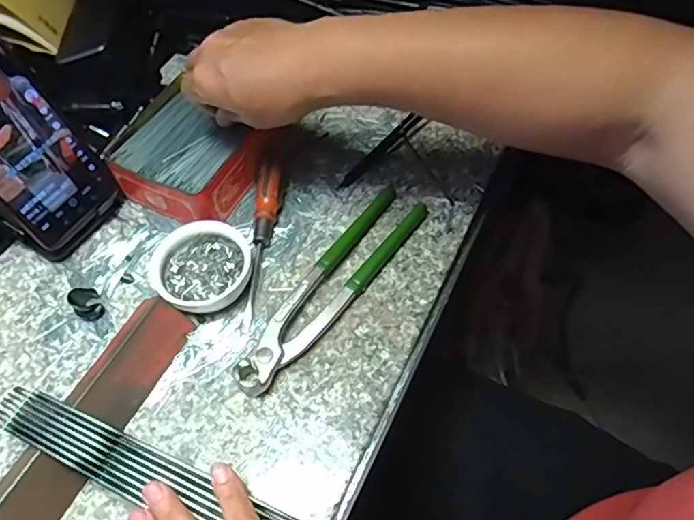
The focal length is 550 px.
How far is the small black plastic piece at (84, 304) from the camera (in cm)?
40.1
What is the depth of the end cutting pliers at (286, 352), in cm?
40.1
